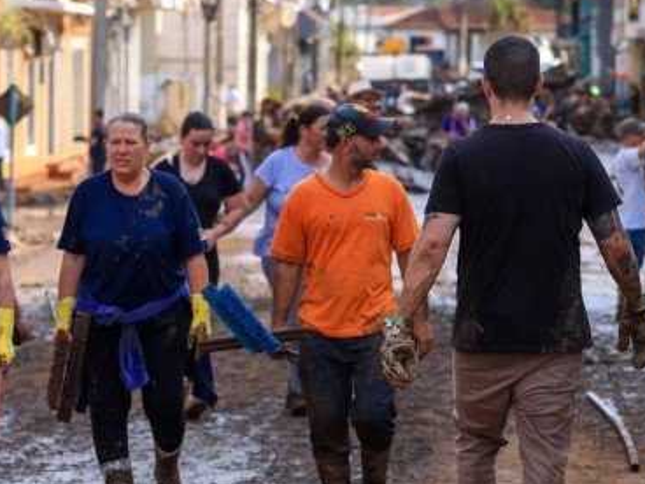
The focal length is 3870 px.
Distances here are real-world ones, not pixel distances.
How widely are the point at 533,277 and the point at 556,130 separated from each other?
48 centimetres

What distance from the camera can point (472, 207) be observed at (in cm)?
1241

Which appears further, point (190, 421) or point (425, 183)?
point (425, 183)

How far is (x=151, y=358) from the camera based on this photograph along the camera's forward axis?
16.1 meters

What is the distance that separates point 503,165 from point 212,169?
9.30m

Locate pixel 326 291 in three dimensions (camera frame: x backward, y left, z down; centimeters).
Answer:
(-1530, -2, 20)

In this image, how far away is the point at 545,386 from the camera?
12.5 meters

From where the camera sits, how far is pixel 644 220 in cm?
3051

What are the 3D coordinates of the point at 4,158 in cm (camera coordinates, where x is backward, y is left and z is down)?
(-6309, 519, -136)

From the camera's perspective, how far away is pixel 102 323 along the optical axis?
52.0 feet

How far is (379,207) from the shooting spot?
50.4 feet

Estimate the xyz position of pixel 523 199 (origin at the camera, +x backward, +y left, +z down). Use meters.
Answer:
(-12.37, -0.64, -0.14)

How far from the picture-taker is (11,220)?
52.9m

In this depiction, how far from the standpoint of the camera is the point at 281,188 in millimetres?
21010

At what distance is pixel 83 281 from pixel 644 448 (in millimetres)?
5384

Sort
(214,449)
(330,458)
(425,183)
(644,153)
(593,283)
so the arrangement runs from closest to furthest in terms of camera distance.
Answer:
(330,458) < (214,449) < (644,153) < (593,283) < (425,183)

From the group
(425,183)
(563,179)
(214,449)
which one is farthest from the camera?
(425,183)

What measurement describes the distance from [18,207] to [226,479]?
41728 mm

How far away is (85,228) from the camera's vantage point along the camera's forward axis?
15866 millimetres

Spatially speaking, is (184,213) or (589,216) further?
(184,213)

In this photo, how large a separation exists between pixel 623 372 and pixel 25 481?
27.9ft

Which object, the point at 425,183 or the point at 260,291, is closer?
the point at 260,291

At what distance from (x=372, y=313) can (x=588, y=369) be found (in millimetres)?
11343
